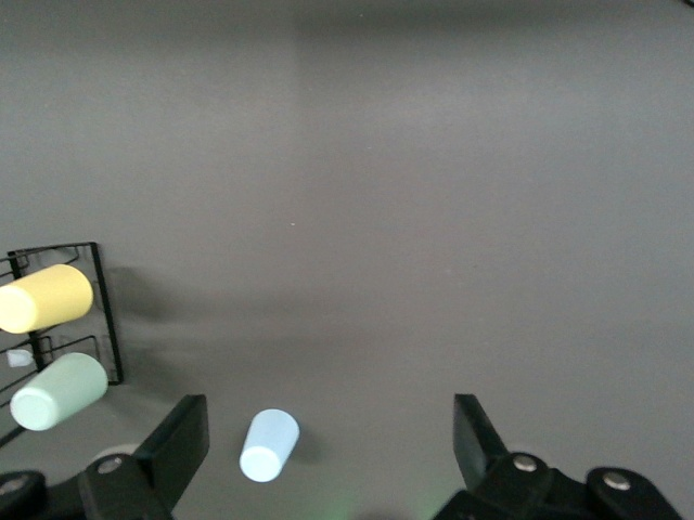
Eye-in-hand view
**Question:** Tell me how far into the scene the blue cup sits, measured from the camera. I need it in inches. Digits only.
**Answer:** 22.9

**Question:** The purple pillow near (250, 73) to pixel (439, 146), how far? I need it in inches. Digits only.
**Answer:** purple pillow not visible

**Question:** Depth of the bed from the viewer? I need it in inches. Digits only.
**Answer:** not in this picture

**Question:** Need depth of pixel (251, 390) from the camera. I need it in inches. Digits only.
**Answer:** 25.5

